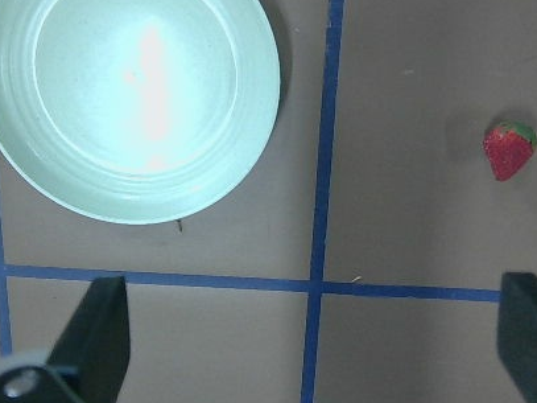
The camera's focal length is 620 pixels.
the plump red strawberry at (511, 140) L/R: right
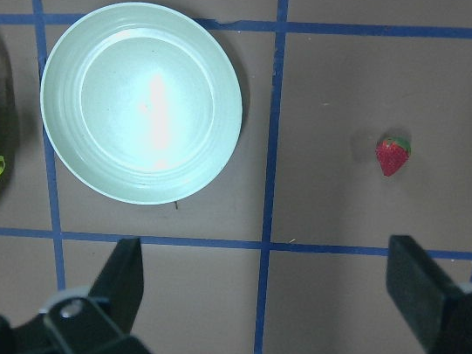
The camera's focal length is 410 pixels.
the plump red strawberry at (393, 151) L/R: right
